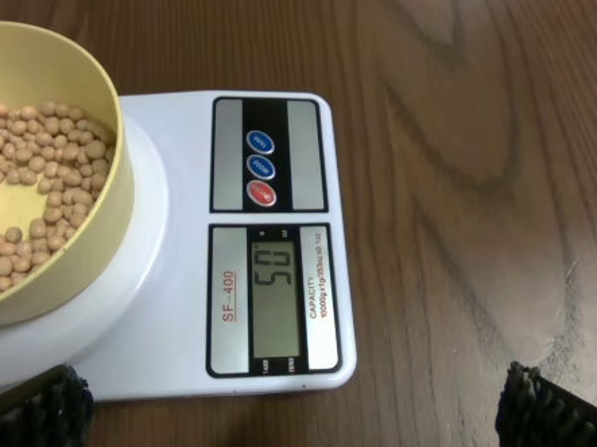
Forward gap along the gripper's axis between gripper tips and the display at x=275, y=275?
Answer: 9.8 cm
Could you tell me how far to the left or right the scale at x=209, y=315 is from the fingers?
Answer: Left 3.7 cm
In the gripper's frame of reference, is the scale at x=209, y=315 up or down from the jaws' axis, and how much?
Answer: Down 3.7 cm
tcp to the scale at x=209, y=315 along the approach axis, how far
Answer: 8.2 cm
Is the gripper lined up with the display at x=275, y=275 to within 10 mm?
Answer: No
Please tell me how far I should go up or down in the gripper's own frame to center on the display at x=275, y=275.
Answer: Down 2.7 cm
